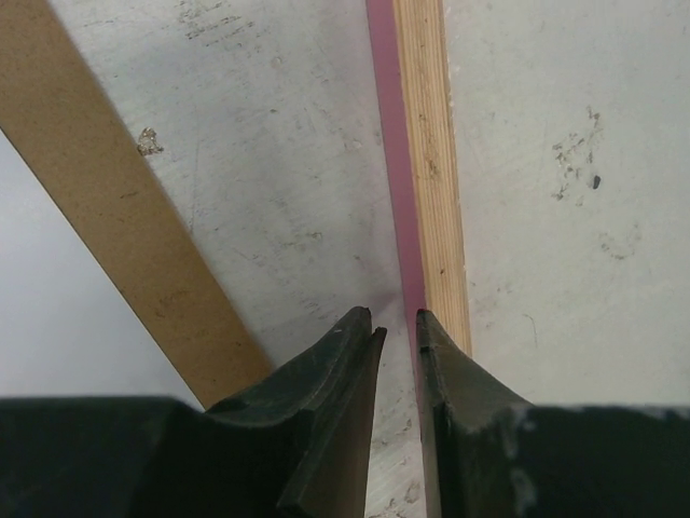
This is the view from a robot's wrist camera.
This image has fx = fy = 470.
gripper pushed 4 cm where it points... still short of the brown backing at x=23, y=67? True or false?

False

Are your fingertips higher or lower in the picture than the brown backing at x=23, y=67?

Lower

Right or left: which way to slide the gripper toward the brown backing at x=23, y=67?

Left

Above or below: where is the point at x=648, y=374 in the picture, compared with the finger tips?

Below

